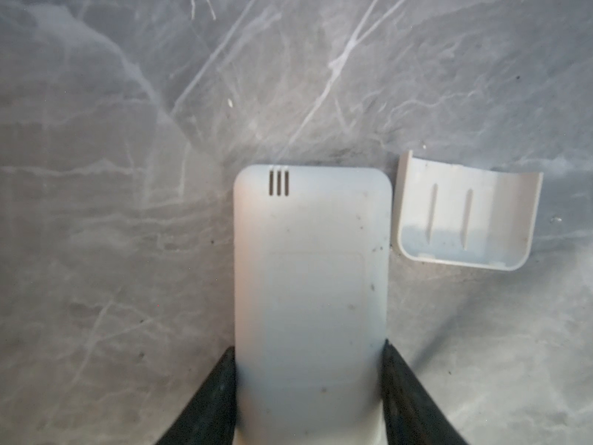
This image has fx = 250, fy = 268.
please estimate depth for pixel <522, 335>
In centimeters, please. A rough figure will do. 11 centimeters
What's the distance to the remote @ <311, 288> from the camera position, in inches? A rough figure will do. 3 inches
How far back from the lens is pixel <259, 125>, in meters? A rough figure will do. 0.09 meters
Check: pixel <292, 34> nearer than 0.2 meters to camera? Yes
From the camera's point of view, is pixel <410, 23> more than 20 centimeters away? No
